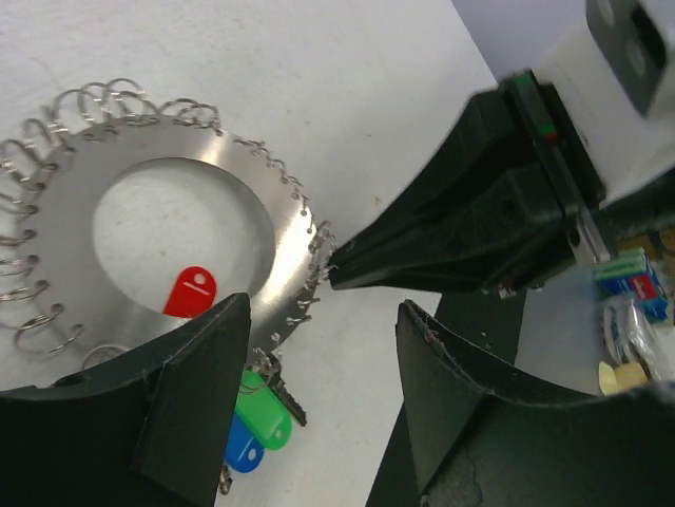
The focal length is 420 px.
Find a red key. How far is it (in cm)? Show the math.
Location: (193, 295)
Edges: (183, 317), (204, 270)
Size in pixels = sqrt((204 - 183)^2 + (317 - 270)^2) = 51 px
Physical size ≈ 2.8 cm
Distance from the camera = focal length * physical size / size in pixels = 420 * 2.8 / 51 = 23.1 cm
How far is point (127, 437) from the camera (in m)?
0.064
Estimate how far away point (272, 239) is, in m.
0.250
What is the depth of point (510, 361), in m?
0.431
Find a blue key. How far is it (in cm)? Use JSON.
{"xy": [245, 453], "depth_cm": 20.8}
